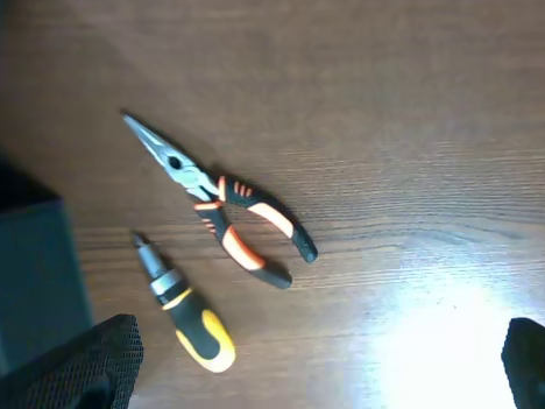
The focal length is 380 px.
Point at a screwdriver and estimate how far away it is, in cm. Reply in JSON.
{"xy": [202, 333], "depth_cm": 27.3}
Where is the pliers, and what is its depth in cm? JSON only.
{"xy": [212, 191], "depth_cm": 26.8}
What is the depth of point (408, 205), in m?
0.295
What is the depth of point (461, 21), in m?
0.273
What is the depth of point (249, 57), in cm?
26.8
